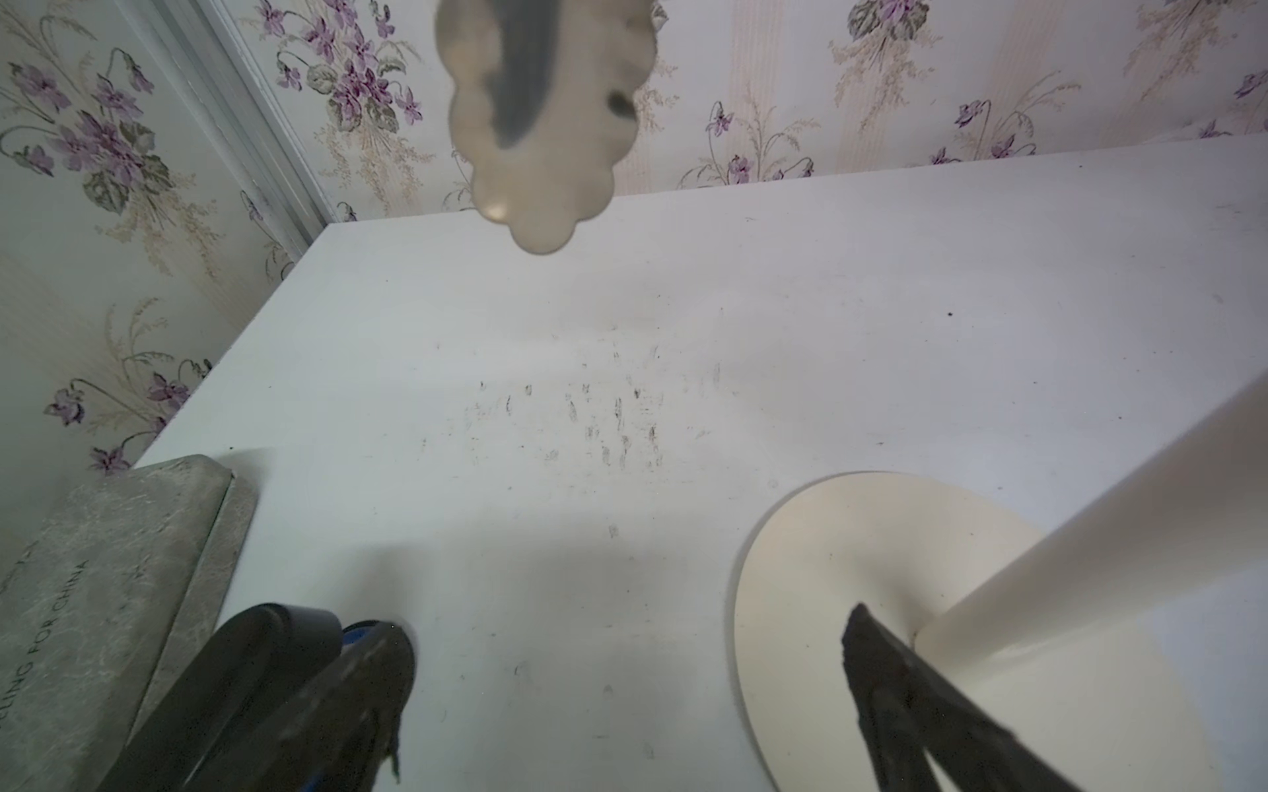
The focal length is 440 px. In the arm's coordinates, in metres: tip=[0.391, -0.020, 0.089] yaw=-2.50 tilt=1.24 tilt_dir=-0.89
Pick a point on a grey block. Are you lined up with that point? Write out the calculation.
Grey block: pixel (112, 592)
Where the gripper would land if lowered vertically: (654, 720)
Offset right in the image: about -0.202 m
Offset up in the image: about 0.036 m
Image right, in the arm's axes = (cos(yaw), sin(yaw)) = (cos(-2.50), sin(-2.50)) = (-0.801, -0.598)
Image up, in the arm's axes = (-sin(yaw), cos(yaw)) = (0.598, -0.801)
Move = offset right * image right + offset up * image up = -0.202 * (-0.801, -0.598) + 0.036 * (0.598, -0.801) = (0.183, 0.092) m
Goal = tip + move = (0.391, -0.020) + (0.183, 0.092) = (0.574, 0.072) m
Distance to move = sqrt(0.183^2 + 0.092^2) = 0.205 m
Lined up (within 0.02 m)? 0.205 >= 0.02, so no
